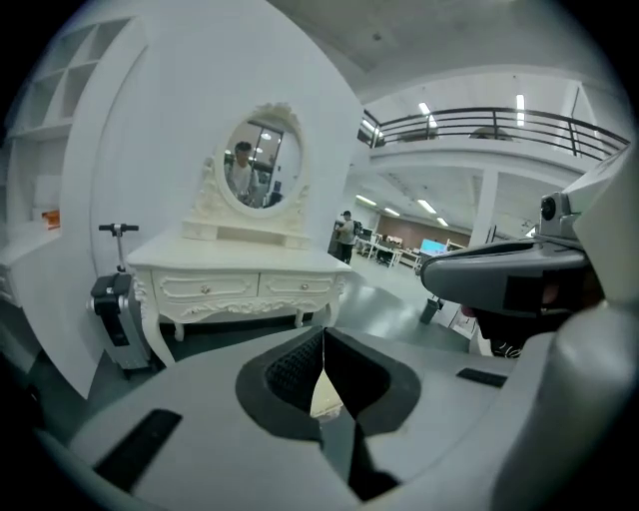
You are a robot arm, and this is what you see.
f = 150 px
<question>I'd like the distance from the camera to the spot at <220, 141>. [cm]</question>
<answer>58.3 centimeters</answer>
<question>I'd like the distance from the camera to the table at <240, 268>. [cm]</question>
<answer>51.0 centimeters</answer>
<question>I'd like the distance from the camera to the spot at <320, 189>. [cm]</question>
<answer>100.9 centimeters</answer>
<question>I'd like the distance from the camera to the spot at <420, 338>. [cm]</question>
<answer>145.2 centimeters</answer>
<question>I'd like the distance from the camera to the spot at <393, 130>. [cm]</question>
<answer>266.8 centimeters</answer>
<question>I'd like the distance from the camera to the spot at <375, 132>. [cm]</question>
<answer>278.6 centimeters</answer>
